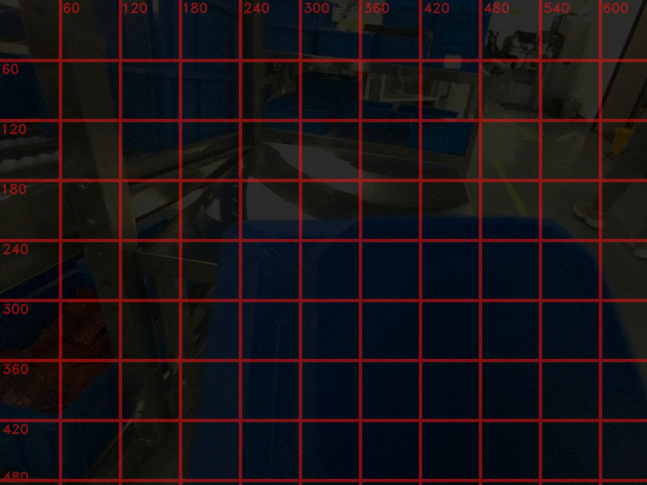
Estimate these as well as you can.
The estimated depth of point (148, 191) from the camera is 0.642 m.
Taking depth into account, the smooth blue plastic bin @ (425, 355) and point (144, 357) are 0.733 m apart.
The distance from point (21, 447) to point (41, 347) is 0.278 m.
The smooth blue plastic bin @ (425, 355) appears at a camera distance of 0.059 m.
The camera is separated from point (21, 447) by 0.702 m.
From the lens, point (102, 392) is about 0.739 m away.
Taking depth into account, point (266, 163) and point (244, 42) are 0.313 m apart.
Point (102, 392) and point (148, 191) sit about 0.386 m from each other.
